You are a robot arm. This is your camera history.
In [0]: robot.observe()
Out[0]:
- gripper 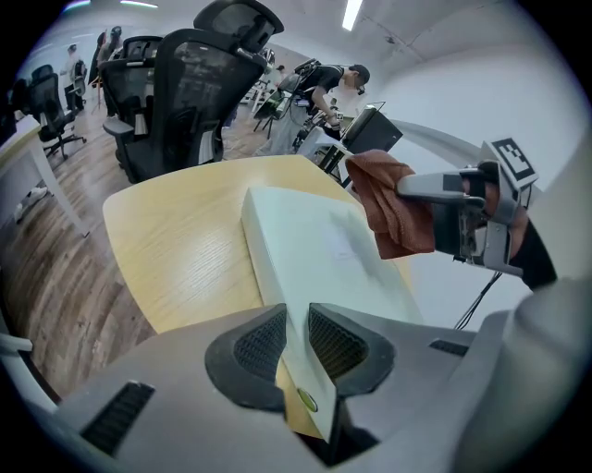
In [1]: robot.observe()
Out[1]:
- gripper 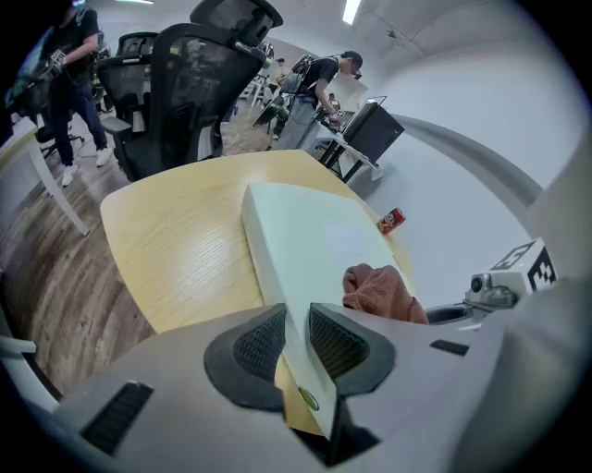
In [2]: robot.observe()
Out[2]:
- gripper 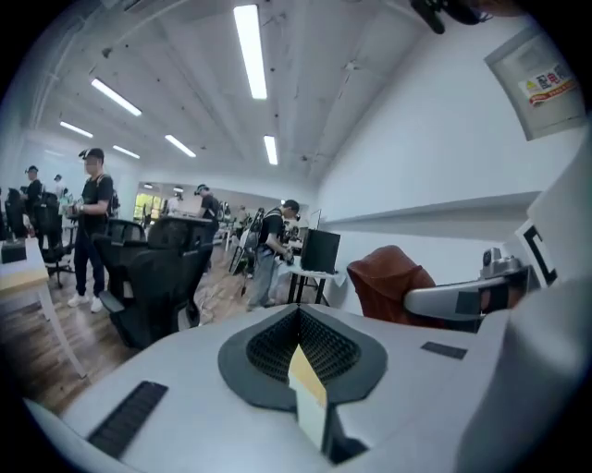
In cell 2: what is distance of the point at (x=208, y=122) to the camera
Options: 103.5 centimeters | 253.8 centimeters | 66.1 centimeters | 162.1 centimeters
253.8 centimeters
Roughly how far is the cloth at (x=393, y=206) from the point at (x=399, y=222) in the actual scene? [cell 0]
2.0 centimeters
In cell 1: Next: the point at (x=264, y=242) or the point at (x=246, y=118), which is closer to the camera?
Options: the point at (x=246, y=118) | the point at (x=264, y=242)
the point at (x=264, y=242)
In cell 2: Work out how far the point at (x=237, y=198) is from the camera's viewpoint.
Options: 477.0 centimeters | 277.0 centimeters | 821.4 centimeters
477.0 centimeters
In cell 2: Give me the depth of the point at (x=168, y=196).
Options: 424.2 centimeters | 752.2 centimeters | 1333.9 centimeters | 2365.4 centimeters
424.2 centimeters
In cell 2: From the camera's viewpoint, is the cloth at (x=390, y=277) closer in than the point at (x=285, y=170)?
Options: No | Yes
Yes
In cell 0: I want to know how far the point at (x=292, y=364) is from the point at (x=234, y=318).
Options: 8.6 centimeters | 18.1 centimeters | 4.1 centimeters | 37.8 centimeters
8.6 centimeters
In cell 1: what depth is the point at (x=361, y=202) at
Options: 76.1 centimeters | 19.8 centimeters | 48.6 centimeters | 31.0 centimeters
48.6 centimeters
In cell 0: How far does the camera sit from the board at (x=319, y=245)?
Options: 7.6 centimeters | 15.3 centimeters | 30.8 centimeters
15.3 centimeters
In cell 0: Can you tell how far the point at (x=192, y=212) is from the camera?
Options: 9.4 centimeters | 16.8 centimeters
16.8 centimeters
